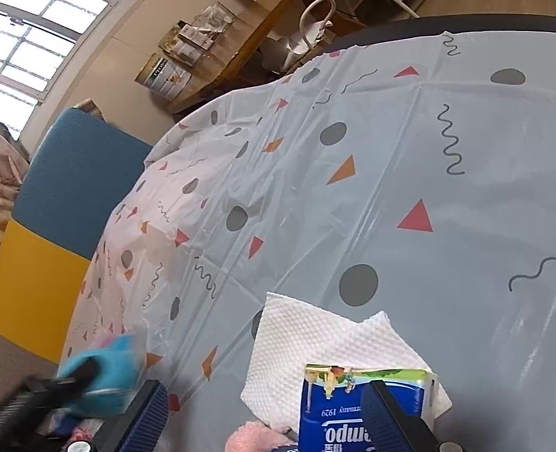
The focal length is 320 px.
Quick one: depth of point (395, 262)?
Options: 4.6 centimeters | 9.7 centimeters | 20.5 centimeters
20.5 centimeters
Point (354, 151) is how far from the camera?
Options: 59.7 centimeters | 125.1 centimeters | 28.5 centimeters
28.5 centimeters
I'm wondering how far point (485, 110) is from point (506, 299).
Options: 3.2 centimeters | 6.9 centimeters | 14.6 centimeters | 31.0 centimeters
14.6 centimeters
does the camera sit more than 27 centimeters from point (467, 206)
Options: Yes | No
No
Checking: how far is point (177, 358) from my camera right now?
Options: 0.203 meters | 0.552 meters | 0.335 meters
0.335 meters
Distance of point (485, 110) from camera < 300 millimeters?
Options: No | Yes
Yes
